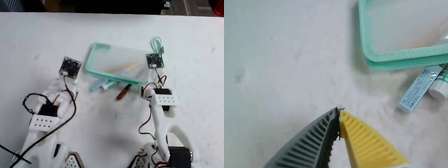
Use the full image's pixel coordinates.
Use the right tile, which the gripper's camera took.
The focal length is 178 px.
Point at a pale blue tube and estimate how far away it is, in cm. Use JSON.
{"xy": [418, 90], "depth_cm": 18.0}
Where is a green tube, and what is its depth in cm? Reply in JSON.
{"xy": [447, 80], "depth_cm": 17.6}
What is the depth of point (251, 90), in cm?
22.9
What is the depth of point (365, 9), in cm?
24.6
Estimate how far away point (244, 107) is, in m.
0.22
